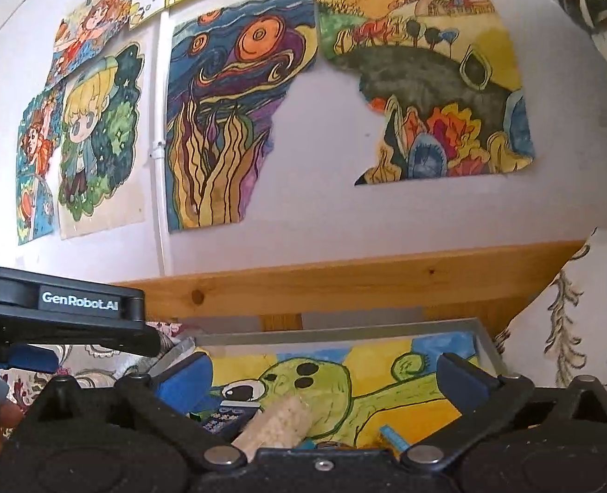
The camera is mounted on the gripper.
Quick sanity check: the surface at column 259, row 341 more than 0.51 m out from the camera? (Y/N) N
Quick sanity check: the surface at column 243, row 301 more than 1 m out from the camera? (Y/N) N
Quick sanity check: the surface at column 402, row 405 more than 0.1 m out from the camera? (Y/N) Y
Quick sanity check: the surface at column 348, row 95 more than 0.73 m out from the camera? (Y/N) N
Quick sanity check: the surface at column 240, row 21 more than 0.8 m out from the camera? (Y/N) N
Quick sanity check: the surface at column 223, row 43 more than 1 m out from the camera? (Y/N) N
